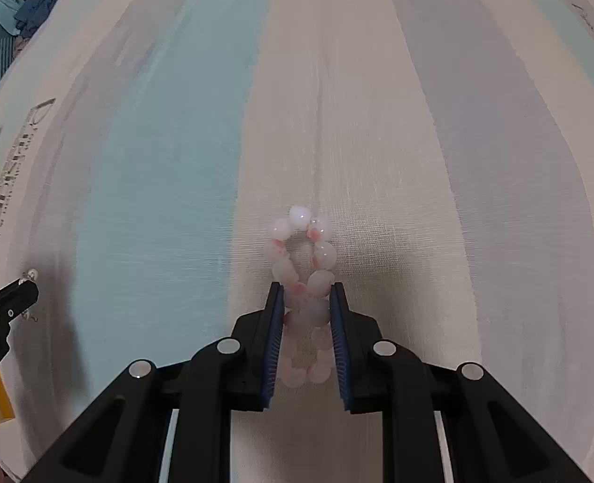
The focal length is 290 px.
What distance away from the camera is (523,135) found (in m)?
0.18

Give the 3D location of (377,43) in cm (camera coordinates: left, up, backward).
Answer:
(-7.5, 18.7, -22.1)

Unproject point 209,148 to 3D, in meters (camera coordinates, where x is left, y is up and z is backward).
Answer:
(0.067, 0.069, -0.205)

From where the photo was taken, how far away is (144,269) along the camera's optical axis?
0.18 meters

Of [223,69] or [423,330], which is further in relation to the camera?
[223,69]

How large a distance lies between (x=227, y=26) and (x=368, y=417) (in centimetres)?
37.8

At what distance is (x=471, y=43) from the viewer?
0.693ft

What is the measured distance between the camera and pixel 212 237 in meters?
0.18

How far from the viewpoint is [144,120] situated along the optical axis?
225mm

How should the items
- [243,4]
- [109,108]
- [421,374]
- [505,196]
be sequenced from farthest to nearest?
1. [243,4]
2. [109,108]
3. [505,196]
4. [421,374]

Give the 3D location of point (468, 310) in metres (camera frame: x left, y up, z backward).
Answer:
(-0.102, -0.043, -0.150)

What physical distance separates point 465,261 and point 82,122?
387mm

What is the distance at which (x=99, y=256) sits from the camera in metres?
0.19

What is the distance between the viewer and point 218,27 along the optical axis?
25.6 cm

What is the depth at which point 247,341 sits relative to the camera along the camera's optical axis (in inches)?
3.37

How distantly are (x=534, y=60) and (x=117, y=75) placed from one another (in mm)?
495

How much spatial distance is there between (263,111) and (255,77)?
0.04 m

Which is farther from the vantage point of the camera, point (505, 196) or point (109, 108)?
point (109, 108)

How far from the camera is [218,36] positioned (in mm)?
249

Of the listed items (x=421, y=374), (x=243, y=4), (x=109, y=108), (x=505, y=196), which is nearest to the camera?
(x=421, y=374)

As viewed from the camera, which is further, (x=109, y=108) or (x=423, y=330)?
(x=109, y=108)

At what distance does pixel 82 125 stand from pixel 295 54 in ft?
0.81

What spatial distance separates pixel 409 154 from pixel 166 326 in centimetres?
19.9
